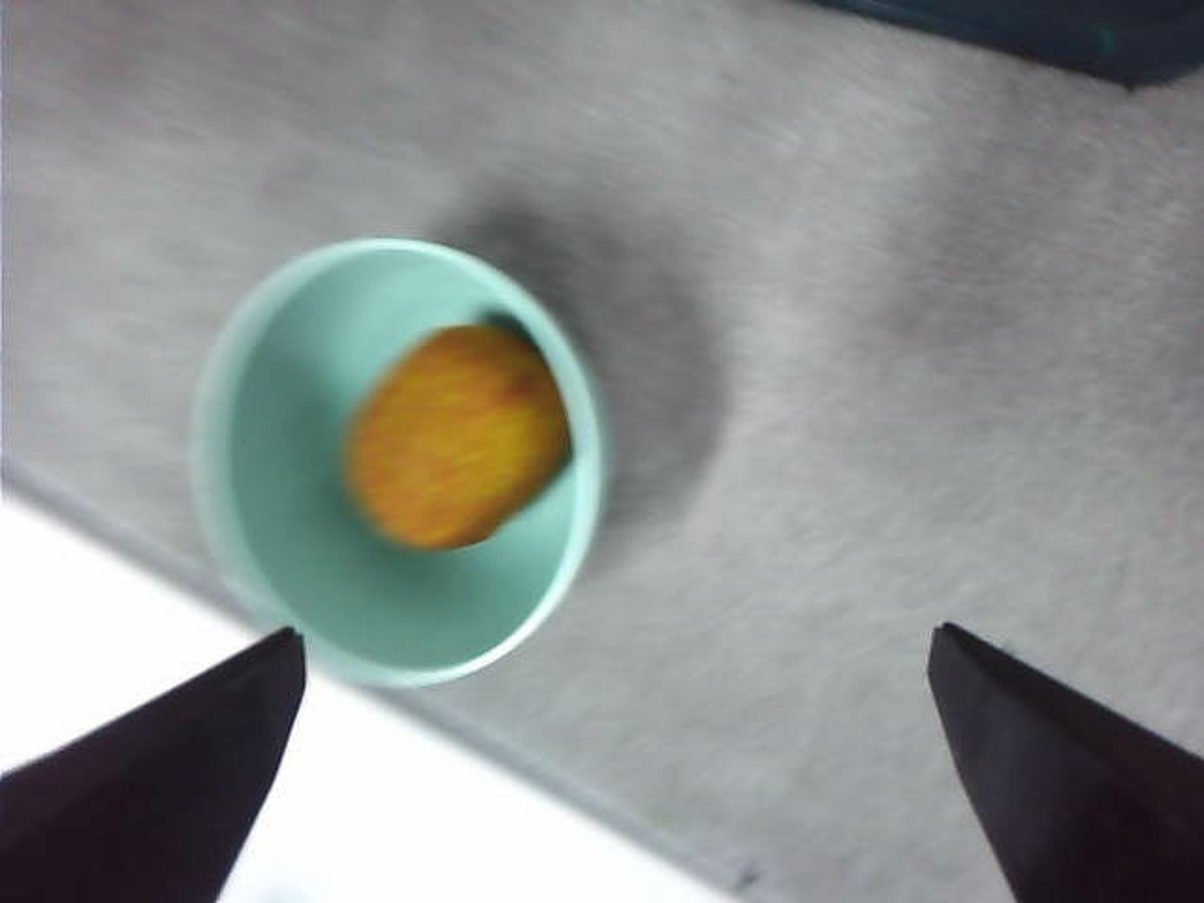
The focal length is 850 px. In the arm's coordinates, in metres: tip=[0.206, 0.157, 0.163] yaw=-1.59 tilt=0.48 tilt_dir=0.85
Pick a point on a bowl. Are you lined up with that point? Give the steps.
Bowl: at (266, 433)
Where the gripper would land: (790, 521)
Error right in the picture ≈ -0.152 m
Error up in the picture ≈ 0.022 m
Picture right, in the arm's axes = (cos(yaw), sin(yaw)) = (cos(-1.59), sin(-1.59)) = (-0.019, -1.000)
Picture up, in the arm's axes = (-sin(yaw), cos(yaw)) = (1.000, -0.019)
Move = error right * picture right + error up * picture up = -0.152 * (-0.019, -1.000) + 0.022 * (1.000, -0.019) = (0.025, 0.152) m
Goal = tip + move = (0.206, 0.157) + (0.025, 0.152) = (0.231, 0.309) m
Distance to move = sqrt(0.025^2 + 0.152^2) = 0.154 m
Lined up (within 0.02 m)? 0.154 >= 0.02, so no
